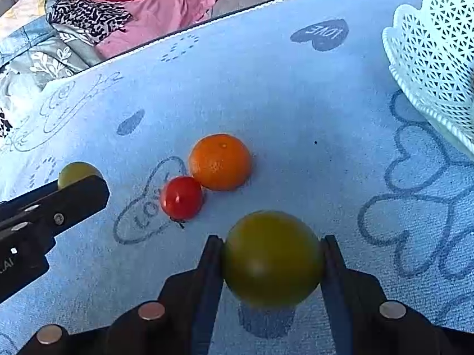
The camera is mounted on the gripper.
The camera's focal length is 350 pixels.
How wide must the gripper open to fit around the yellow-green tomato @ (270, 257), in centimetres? Approximately 3.1cm.
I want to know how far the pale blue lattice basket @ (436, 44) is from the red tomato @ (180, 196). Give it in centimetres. My estimate is 20.1cm.
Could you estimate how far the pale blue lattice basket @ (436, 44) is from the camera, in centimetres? Depth: 21.2cm.
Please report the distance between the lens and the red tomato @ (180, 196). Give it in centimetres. Depth: 21.1cm.
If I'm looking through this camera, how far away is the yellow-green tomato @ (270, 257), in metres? Estimated at 0.101m.
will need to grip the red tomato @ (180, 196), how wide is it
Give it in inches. Something like 1.1in.
